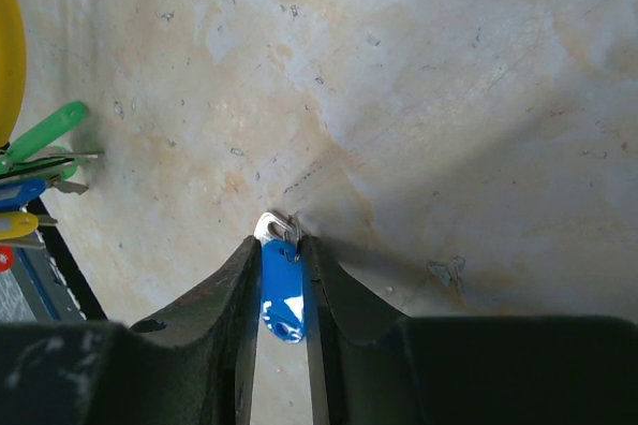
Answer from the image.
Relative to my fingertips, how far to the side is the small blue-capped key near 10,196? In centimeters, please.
14.1 centimeters to the left
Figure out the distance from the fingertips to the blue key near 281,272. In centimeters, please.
1.2 centimeters
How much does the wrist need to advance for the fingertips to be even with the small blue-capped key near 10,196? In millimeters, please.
52 millimeters
